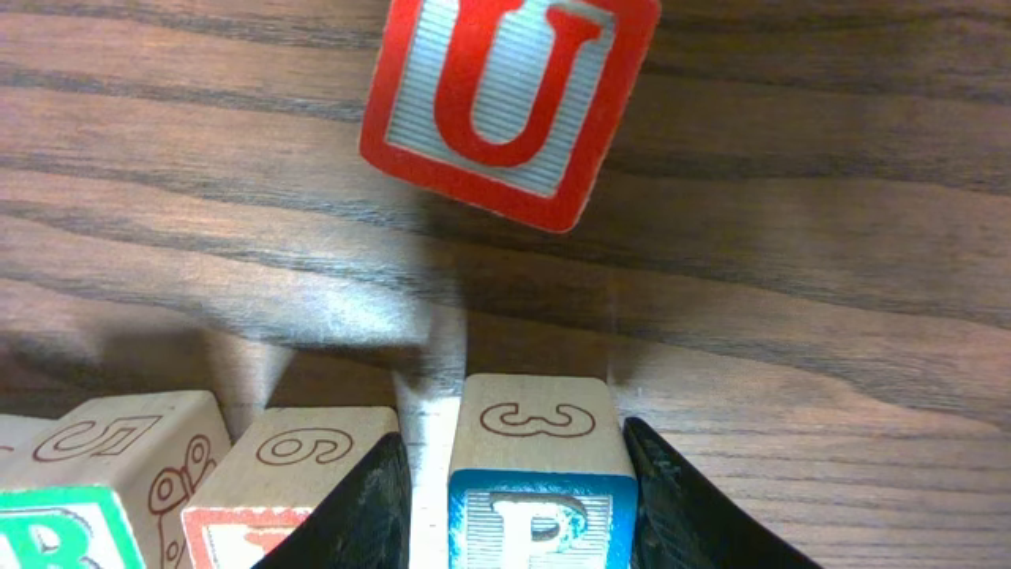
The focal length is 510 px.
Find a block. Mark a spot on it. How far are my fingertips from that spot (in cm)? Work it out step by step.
Where the fingertips would meet: at (499, 470), depth ≈ 9.5 cm
Block: at (542, 474), depth ≈ 7.7 cm
Forward = object depth - fingertip depth = 7.7 - 9.5 = -1.8 cm
Right of the fingertips ≈ 0.6 cm
Down from the fingertips ≈ -0.6 cm
Distance = sqrt(forward^2 + right^2 + down^2) = sqrt((-1.8)^2 + 0.6^2 + (-0.6)^2) = 2.0 cm
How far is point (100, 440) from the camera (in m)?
0.096
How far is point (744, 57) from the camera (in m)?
0.088
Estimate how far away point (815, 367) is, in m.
0.105
